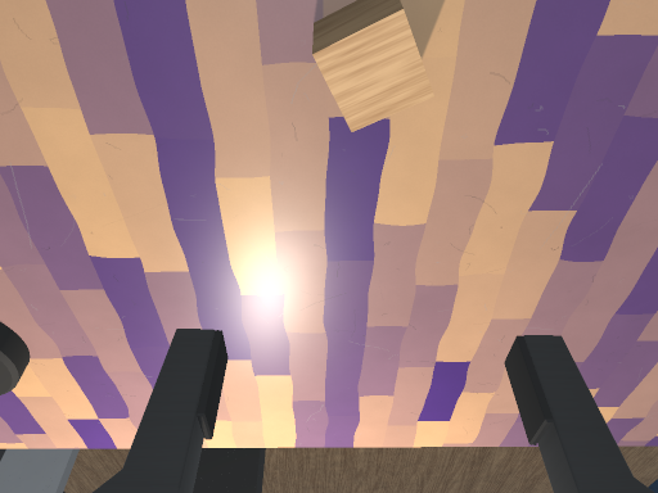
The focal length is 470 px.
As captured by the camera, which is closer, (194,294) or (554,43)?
(554,43)

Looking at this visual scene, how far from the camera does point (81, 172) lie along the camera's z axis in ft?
0.787

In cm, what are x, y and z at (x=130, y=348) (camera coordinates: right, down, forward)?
(-14.2, 7.3, 34.1)

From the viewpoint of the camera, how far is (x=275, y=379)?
0.369m

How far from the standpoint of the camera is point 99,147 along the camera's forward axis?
230 millimetres

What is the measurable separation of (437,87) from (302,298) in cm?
15.5

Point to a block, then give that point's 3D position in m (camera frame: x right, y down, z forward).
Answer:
[370, 60], at (0.015, -0.066, 0.169)

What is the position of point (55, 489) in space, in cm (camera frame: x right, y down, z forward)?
(-86.4, 77.0, 150.3)

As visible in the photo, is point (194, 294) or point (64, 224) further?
point (194, 294)

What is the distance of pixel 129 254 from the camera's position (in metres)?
0.278

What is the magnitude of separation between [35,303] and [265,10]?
24.1cm

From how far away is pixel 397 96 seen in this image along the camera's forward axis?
7.01 inches

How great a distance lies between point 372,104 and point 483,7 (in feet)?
0.203

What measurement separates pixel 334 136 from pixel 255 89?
4.3cm

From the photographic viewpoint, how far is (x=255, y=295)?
0.304 m

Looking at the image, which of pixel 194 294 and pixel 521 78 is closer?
pixel 521 78

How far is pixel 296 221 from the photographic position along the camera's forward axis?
262mm

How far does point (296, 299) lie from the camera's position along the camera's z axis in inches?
12.07
